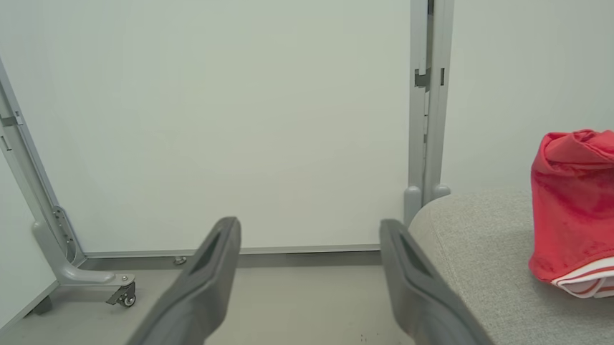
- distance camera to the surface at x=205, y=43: 30.7 in
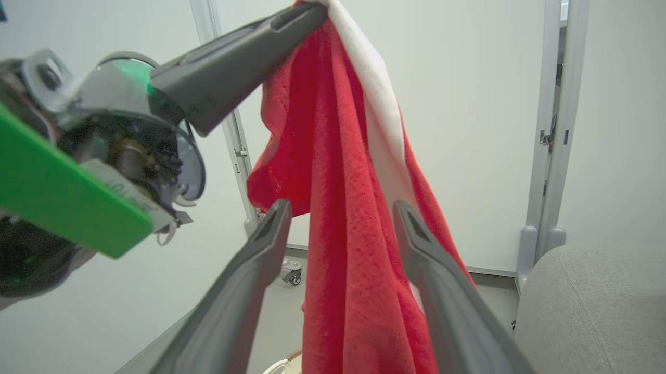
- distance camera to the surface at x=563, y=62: 22.5 in
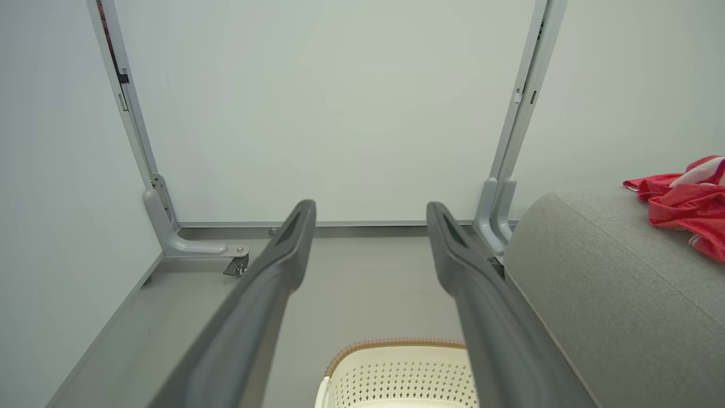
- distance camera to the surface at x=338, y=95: 27.6 in
